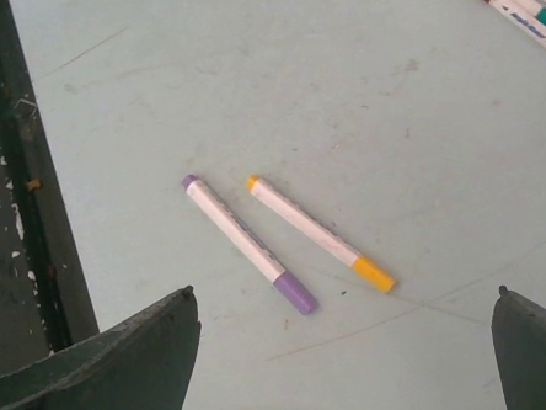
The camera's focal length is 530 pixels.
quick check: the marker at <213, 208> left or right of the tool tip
Left.
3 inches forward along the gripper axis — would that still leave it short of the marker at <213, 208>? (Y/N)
Y.
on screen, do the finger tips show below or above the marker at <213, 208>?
Below.
